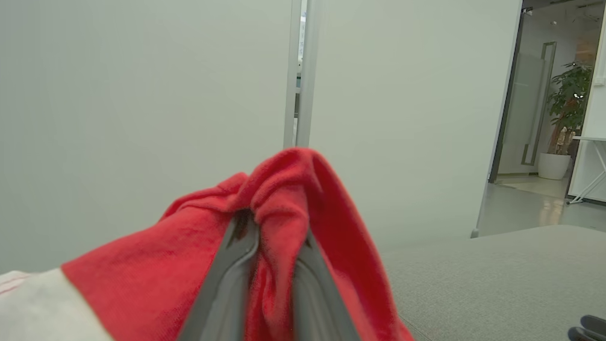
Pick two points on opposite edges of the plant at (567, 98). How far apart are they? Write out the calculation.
Physical size ≈ 130.9 cm
Opposite edges: (556, 154), (575, 62)
Apparent size = √((575 − 556)² + (154 − 62)²) = 94 px
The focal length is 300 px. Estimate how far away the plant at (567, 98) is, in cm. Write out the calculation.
Depth = focal length × physical size / apparent size = 300 × 130.9 / 94 = 417.8 cm
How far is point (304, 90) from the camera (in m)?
0.821
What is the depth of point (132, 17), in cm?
60.9
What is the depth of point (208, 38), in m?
0.684
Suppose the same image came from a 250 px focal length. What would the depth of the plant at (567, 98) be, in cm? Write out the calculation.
Depth = focal length × physical size / apparent size = 250 × 130.9 / 94 = 348.1 cm
